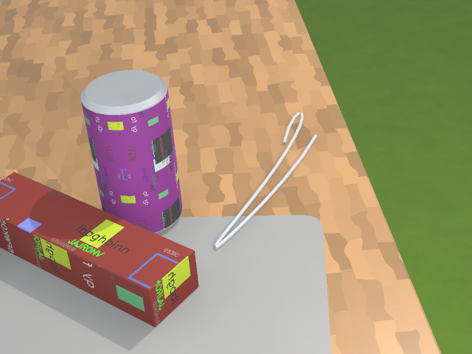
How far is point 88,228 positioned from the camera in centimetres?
59.9

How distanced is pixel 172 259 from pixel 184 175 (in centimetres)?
16.3

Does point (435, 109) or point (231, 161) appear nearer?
point (231, 161)

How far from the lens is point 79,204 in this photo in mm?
625

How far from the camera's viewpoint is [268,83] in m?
0.85

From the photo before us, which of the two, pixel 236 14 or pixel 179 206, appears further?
pixel 236 14

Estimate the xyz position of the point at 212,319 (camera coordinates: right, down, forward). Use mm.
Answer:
(-16, 101, 563)

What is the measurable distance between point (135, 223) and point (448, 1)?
6.881ft

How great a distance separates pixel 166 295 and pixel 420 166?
4.229 feet

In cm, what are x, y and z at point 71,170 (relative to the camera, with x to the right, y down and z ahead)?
(-15.2, -0.6, 73.3)

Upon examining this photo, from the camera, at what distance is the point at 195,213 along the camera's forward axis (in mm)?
668

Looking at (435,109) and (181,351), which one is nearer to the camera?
(181,351)

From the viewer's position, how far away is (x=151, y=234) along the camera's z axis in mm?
589

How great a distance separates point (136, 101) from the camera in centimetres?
58.1

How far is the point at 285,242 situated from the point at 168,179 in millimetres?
105

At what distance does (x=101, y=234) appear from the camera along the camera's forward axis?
1.942ft

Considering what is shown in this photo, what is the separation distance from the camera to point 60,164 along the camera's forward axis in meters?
0.74

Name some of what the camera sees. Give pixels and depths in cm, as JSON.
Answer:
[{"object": "box", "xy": [95, 250], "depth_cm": 57.7}]
